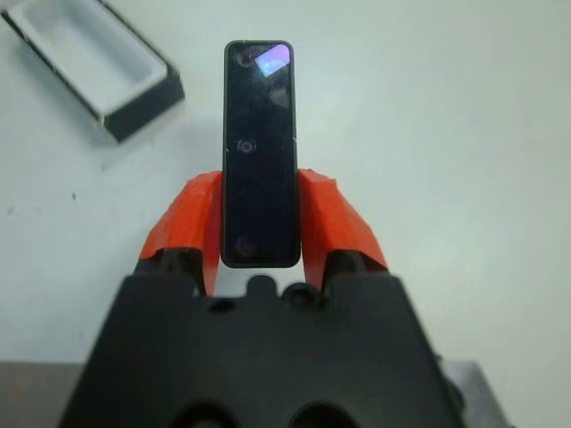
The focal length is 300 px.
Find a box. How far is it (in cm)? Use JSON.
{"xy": [117, 73], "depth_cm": 17.2}
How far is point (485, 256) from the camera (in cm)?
14.6
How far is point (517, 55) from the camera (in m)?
0.188
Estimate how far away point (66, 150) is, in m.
0.157
